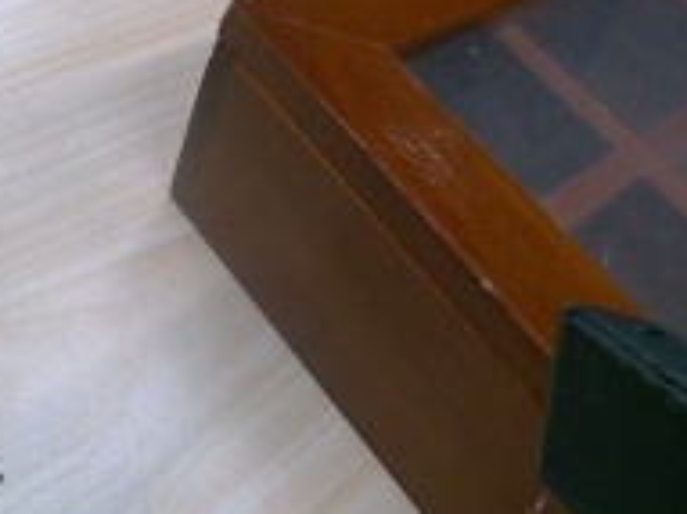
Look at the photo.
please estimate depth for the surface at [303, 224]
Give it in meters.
Approximately 0.165 m
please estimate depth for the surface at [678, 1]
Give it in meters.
Approximately 0.228 m
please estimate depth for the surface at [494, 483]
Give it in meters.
Approximately 0.154 m
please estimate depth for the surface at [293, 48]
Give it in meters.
Approximately 0.154 m
